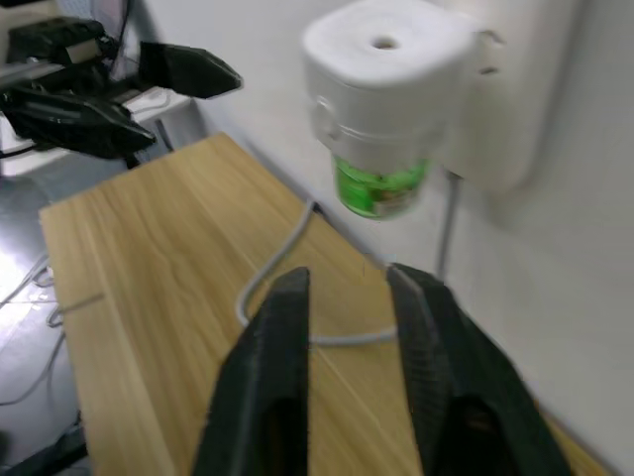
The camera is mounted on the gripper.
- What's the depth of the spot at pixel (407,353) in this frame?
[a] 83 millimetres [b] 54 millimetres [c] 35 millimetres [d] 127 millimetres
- [a]
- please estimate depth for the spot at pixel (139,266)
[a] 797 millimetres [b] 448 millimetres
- [b]
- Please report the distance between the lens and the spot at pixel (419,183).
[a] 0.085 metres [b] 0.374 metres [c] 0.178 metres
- [c]
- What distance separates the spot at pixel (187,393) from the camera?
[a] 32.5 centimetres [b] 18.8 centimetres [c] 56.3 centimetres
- [a]
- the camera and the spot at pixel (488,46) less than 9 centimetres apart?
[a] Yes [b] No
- [b]
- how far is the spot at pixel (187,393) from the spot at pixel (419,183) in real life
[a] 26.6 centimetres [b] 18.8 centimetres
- [a]
